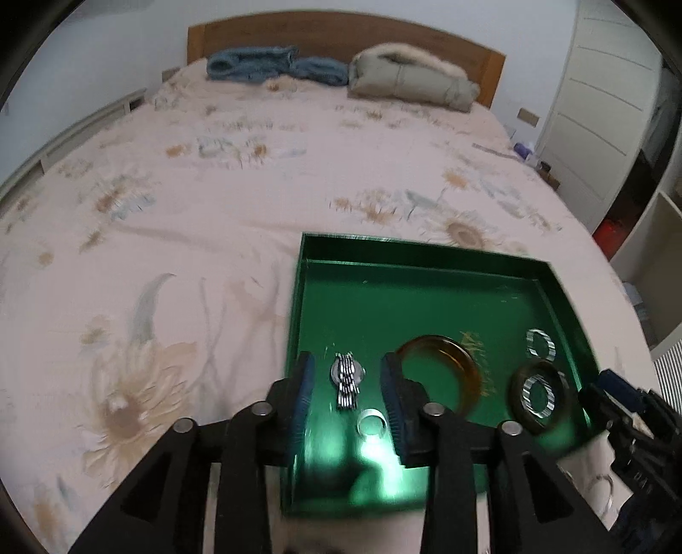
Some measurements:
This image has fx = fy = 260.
Hey, how wide's the silver watch located at [346, 384] in inches? Number only. -> 0.8
nearer the camera? the silver watch located at [346, 384] or the green tray located at [426, 249] -> silver watch
How far off is the flowered bedspread located at [171, 256] from whoever took this picture in inches? Number only. -> 8.8
